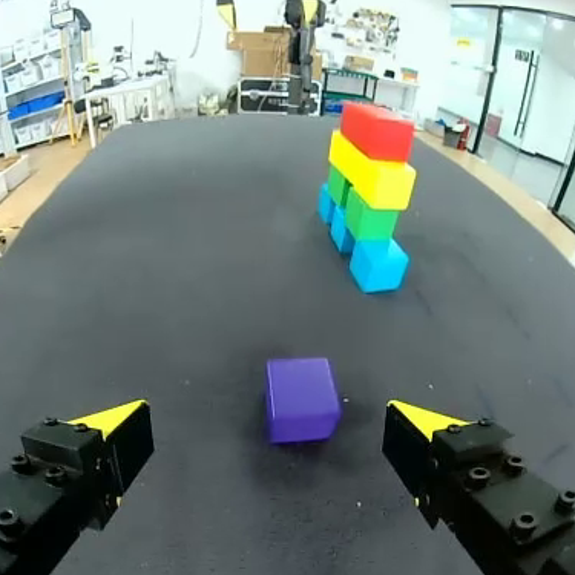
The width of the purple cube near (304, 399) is 3.2 cm.
